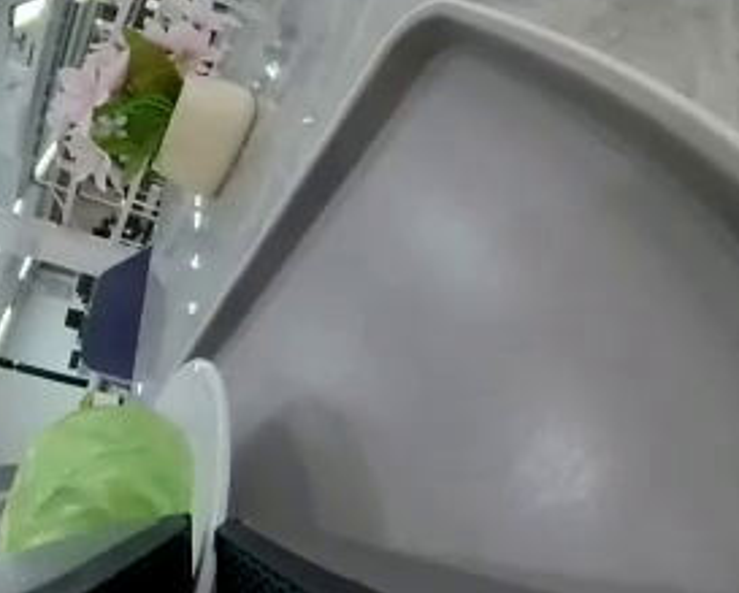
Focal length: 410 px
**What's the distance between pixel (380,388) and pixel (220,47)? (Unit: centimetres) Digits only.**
42.1

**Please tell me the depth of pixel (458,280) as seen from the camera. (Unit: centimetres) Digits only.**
12.5

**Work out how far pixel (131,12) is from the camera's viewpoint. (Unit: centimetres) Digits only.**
179.3

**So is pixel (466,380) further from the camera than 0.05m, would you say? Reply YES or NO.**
YES

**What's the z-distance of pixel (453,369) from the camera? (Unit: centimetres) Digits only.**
11.7

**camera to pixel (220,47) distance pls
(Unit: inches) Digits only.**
15.3

